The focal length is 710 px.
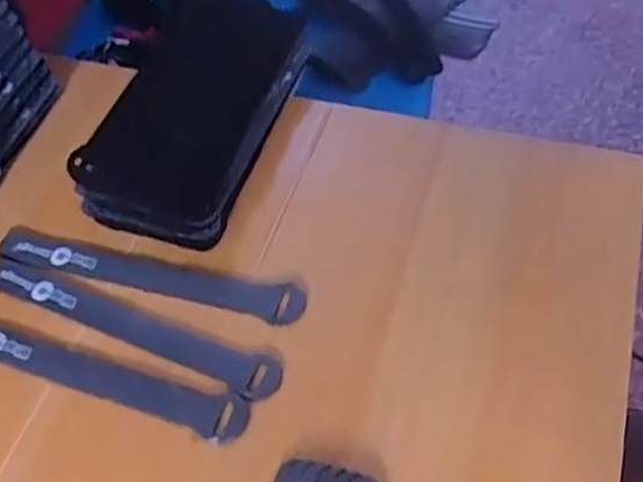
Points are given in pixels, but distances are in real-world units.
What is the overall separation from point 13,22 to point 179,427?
0.350 meters

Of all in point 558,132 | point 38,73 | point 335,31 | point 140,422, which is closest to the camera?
point 140,422

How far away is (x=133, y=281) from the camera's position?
0.444 metres

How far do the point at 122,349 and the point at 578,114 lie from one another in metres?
1.059

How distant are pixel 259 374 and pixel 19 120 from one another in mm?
293

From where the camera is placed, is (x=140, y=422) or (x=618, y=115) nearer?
(x=140, y=422)

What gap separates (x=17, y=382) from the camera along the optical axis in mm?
408

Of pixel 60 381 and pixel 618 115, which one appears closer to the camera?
pixel 60 381

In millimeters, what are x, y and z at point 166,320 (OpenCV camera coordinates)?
(-92, 47, 423)

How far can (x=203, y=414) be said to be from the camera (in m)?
0.382

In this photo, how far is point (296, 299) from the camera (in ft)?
1.378

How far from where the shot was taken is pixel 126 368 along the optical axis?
0.404m

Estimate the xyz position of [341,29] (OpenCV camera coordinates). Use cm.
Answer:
(2.1, -22.3, 75.4)

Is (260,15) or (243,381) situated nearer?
(243,381)

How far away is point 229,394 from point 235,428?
0.019 meters

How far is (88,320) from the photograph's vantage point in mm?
429

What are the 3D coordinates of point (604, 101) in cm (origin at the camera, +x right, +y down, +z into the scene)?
(51.7, -25.4, 130.9)

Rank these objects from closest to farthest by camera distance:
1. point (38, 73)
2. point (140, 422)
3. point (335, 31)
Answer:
point (140, 422) < point (38, 73) < point (335, 31)

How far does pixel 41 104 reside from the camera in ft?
1.824

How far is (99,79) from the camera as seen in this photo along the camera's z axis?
59.4 centimetres

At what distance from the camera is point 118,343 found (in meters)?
0.414

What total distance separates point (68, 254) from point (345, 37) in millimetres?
408

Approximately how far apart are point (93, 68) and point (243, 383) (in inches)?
13.27
